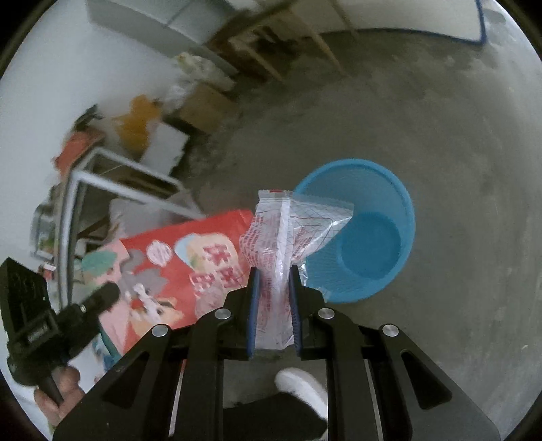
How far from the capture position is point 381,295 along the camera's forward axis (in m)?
0.430

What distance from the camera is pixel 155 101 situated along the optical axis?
134.3cm

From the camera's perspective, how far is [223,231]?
0.182 m

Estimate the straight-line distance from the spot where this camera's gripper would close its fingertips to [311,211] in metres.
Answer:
0.057

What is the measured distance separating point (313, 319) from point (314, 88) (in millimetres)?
939

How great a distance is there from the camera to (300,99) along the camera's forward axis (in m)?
0.792

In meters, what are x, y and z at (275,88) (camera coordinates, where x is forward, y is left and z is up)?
(0.945, 0.006, 0.715)

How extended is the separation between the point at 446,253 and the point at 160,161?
5.519 feet

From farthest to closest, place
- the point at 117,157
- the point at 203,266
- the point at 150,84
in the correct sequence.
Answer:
1. the point at 150,84
2. the point at 117,157
3. the point at 203,266

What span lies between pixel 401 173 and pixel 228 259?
1.646ft

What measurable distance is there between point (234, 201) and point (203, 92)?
2.592 ft

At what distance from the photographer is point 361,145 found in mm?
565

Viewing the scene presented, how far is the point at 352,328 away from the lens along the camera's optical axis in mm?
65

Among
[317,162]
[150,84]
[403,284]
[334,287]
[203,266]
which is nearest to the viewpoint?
[203,266]

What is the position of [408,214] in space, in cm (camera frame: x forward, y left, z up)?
(25.6, -18.8, 1.1)

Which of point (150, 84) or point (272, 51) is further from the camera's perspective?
point (150, 84)

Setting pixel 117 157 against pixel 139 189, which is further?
pixel 139 189

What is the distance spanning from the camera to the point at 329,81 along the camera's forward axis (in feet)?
2.345

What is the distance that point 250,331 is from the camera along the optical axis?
71 mm

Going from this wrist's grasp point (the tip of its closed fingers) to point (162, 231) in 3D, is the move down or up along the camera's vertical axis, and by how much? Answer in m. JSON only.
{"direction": "up", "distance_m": 0.028}

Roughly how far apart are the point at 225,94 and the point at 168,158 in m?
0.632

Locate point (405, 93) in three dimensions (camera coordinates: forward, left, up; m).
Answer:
(0.492, -0.424, 0.424)

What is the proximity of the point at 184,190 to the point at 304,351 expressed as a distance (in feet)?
4.414

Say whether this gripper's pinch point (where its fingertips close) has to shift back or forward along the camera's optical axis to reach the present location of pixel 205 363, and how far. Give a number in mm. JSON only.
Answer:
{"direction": "back", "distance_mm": 79}

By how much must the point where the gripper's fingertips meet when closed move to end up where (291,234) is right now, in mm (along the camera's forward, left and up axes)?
(10, -9, 29)

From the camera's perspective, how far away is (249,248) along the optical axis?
137 millimetres

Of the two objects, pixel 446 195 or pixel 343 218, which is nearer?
pixel 343 218
